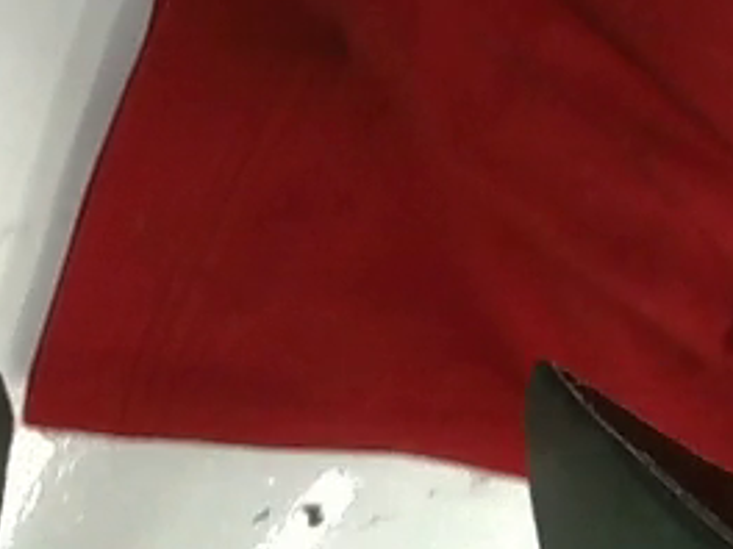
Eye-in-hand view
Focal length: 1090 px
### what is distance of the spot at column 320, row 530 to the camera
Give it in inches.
Looks like 10.2 in.

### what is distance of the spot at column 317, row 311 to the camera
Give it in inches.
Looks like 8.1 in.

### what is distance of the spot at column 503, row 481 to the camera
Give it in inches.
Looks like 10.3 in.

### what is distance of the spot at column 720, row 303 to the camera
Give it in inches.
Looks like 8.4 in.

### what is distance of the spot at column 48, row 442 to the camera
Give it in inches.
Looks like 8.7 in.

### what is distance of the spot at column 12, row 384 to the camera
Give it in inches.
Looks like 8.3 in.

